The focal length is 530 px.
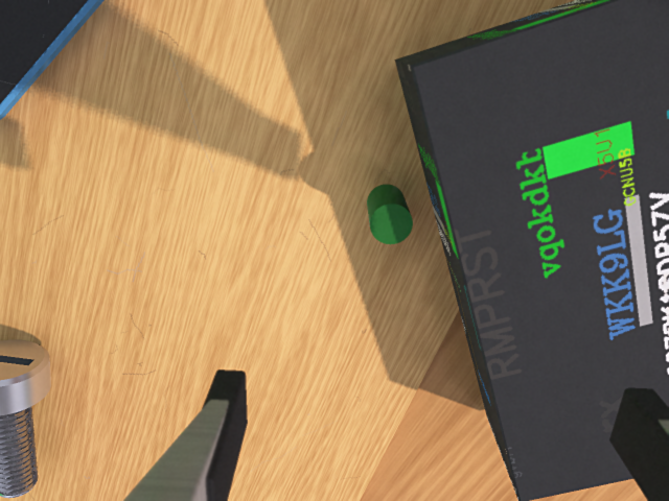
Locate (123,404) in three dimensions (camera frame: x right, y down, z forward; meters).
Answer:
(-0.112, 0.082, 0.281)

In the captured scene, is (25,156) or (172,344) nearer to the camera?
(25,156)

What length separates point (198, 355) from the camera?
269 mm

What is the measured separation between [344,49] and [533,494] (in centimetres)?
20.2

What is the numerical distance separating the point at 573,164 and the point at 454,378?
5.52 inches

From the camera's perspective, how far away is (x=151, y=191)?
0.237m

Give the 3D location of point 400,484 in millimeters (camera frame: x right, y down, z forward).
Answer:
(38, 134, 301)

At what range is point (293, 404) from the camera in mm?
279

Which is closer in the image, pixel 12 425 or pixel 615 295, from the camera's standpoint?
pixel 615 295

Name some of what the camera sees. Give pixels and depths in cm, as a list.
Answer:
- bolt [17,428]: 25.7 cm
- cap [389,214]: 20.7 cm

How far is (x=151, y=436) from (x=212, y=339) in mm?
73

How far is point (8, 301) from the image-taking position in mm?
259

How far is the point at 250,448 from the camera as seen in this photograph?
0.952 feet

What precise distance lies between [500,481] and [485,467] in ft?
0.046

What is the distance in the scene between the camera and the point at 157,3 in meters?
0.209

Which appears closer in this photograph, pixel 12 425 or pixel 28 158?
pixel 28 158

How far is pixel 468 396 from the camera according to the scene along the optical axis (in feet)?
0.912

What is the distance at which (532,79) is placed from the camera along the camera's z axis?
6.39 inches
